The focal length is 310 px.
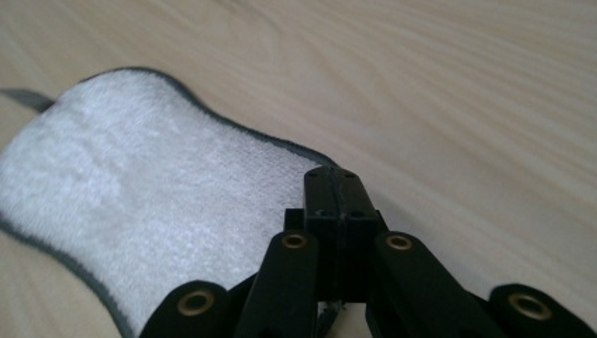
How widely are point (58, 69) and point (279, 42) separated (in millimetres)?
134

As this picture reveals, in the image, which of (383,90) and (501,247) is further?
(383,90)

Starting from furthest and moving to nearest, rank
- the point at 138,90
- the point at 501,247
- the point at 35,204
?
1. the point at 138,90
2. the point at 35,204
3. the point at 501,247

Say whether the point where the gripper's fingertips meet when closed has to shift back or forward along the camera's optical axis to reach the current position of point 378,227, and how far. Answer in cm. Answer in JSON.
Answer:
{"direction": "back", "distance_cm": 3.8}

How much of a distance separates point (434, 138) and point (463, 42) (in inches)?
2.45

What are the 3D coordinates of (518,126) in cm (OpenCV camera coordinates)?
(10.1, -2.0, 13.9)

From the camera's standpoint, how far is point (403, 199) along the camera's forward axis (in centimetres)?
13.1

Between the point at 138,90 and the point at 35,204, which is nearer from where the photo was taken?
the point at 35,204

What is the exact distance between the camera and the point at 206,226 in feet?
0.435

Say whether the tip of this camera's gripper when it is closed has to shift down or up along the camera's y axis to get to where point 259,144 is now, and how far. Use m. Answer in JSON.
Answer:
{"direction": "up", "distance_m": 0.018}

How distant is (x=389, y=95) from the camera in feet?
0.500

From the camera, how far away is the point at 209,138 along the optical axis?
150 mm

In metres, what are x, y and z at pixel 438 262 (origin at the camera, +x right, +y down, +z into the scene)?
(0.028, 0.019, 0.062)

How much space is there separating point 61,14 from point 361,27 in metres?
0.198

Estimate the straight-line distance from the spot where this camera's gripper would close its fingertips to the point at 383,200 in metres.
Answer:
0.034

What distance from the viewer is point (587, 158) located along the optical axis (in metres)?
0.129

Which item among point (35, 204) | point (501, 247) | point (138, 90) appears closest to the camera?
point (501, 247)

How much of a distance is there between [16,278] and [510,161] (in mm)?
221

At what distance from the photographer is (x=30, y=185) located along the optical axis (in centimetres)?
14.7

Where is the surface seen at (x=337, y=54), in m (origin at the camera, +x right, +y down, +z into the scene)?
(0.021, -0.062, 0.167)

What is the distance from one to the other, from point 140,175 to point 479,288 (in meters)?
0.152

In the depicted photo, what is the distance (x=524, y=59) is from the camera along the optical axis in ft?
0.502

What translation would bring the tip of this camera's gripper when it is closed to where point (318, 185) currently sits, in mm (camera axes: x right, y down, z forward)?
(-3, -2, -21)

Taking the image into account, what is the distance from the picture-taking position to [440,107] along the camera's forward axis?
14.7 centimetres

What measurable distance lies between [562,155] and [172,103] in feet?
0.610

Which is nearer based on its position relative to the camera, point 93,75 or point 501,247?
point 501,247

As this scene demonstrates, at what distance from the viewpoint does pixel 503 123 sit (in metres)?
0.140
